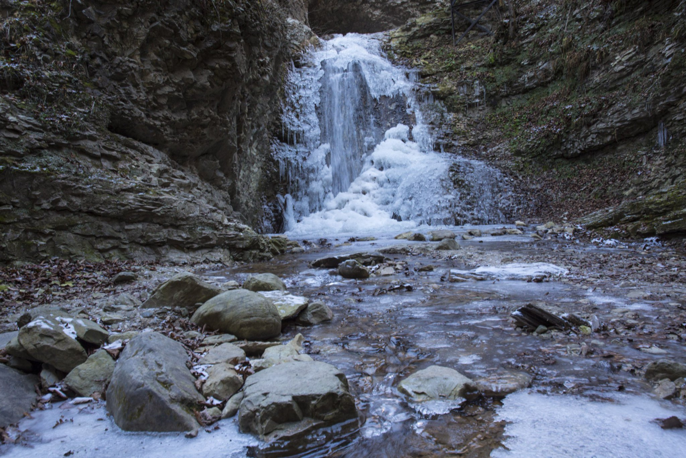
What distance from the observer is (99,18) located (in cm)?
698

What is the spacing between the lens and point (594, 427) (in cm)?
161

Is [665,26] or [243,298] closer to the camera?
[243,298]

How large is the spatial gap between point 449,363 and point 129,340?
7.08 ft

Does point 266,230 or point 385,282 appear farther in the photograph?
point 266,230

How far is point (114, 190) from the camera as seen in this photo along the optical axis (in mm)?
6109

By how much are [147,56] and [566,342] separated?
9.06 m

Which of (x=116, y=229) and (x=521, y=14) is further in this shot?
(x=521, y=14)

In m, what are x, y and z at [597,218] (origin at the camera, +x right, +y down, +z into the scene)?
(6.68, -0.27, 9.16)

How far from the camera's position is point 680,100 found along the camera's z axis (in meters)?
9.91

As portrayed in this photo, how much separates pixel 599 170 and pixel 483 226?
4253 mm

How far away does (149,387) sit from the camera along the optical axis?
175 cm

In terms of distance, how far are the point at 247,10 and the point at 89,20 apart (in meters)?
3.83

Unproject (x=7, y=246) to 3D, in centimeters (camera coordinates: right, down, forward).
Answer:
(-472, 25, 490)

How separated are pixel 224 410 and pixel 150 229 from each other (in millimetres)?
5515

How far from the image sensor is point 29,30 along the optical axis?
6.09 metres

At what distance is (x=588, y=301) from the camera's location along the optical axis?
3498 mm

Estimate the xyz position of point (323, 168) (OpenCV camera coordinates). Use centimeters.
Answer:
(-89, -275, 1580)

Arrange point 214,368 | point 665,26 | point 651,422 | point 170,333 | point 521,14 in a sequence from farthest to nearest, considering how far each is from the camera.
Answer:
point 521,14 > point 665,26 > point 170,333 > point 214,368 > point 651,422

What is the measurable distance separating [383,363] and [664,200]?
8352 mm

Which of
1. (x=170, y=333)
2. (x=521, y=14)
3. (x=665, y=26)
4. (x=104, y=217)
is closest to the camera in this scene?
(x=170, y=333)

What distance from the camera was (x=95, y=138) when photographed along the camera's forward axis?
6441 millimetres

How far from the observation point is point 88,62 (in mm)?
6824
